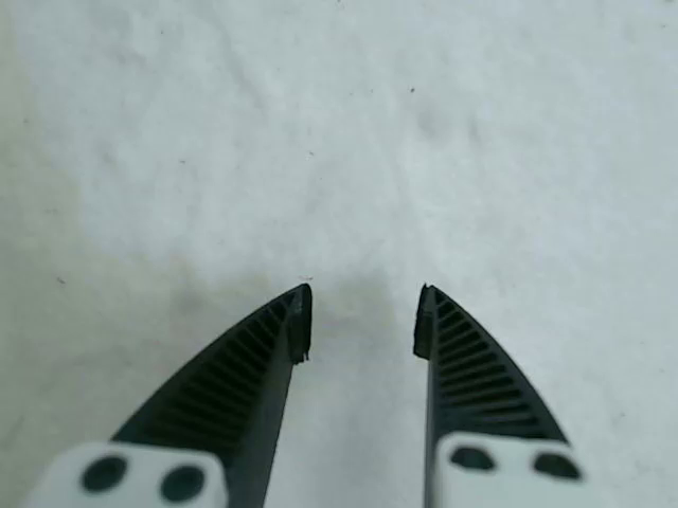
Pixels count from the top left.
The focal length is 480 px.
is the camera less than 30 cm away from pixel <500, 37>
=> Yes.
depth of pixel <246, 196>
(in cm)
=> Depth: 15.1 cm.
Could you estimate how far pixel <337, 124> is from the camera? (in cm)
=> Approximately 15.7 cm.
Camera-to-pixel <543, 278> range? (in cm)
=> 16.9 cm from the camera.
What distance is pixel <277, 218> from the camera at? (in cm)
=> I'd estimate 15.2 cm.
distance from camera to pixel <225, 176>? (in cm)
=> It's 15.0 cm away.
How far away does pixel <521, 80> sit from the point where this was shot? (in cm)
=> Maybe 16.6 cm.
